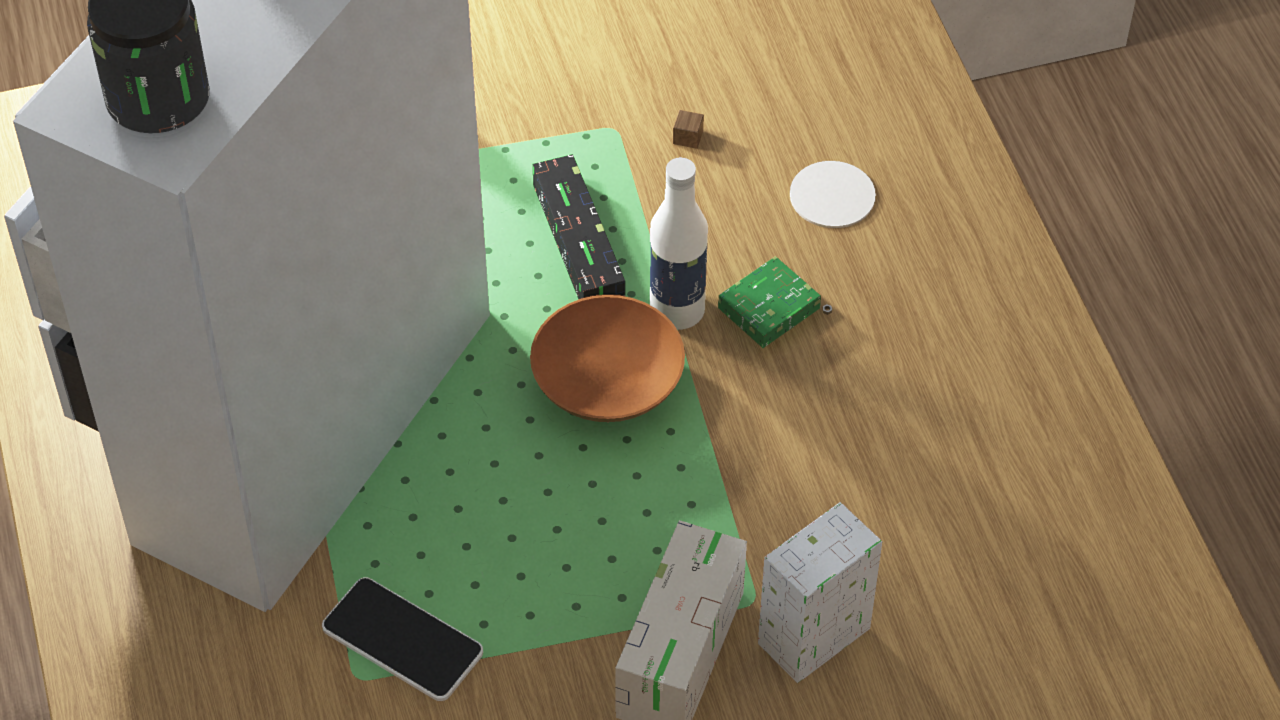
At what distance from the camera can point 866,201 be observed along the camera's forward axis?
297.2 centimetres

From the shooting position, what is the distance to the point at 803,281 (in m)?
2.877

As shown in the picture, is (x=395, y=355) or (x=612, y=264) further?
(x=612, y=264)

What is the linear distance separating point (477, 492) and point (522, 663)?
210 millimetres

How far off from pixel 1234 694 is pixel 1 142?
4.913ft

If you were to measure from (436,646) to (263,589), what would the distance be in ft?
0.594

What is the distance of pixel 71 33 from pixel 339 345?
5.728 ft

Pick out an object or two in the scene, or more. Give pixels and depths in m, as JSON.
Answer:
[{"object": "box", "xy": [769, 302], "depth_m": 2.860}]

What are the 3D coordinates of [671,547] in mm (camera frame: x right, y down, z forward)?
(31, 183, 2584)

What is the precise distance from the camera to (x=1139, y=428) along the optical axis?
109.89 inches

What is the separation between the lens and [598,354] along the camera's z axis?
284.1 cm

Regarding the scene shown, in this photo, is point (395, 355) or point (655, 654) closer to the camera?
point (655, 654)

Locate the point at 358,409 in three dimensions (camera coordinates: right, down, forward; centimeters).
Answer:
(-28.2, 5.0, 264.9)

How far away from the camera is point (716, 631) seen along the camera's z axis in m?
2.567

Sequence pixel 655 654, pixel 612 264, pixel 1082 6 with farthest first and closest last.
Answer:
pixel 1082 6
pixel 612 264
pixel 655 654

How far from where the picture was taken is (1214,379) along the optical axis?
3716 mm

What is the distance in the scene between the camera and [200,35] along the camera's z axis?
2242 mm

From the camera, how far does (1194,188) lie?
3927 mm
